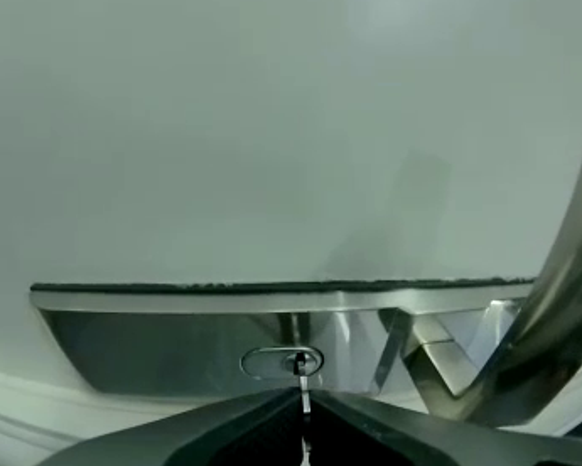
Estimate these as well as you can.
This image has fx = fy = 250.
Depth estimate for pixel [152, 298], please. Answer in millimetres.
approx. 98 millimetres
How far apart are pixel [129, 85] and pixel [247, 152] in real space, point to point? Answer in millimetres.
approx. 46 millimetres
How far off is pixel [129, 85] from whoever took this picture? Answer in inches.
approx. 2.8 inches
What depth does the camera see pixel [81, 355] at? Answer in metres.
approx. 0.102 metres
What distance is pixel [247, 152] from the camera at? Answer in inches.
approx. 3.3 inches
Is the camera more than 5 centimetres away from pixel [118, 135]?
yep
